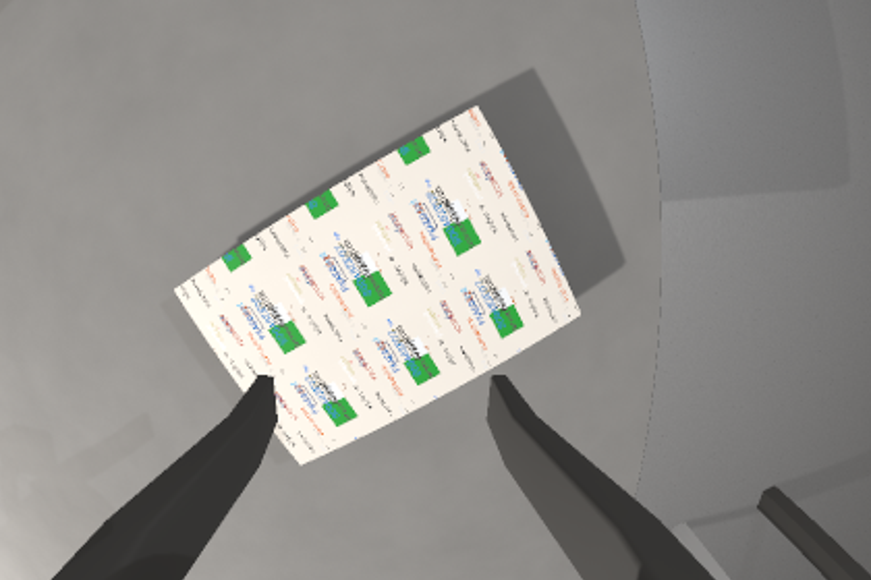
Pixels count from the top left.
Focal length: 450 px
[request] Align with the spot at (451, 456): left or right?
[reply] right
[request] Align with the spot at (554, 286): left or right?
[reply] right
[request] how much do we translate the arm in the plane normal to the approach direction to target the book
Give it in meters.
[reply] right by 0.002 and up by 0.010
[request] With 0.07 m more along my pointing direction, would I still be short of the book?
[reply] yes
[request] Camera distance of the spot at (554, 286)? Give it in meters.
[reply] 0.227
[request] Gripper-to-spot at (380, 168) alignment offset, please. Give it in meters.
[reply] left by 0.001 and up by 0.069
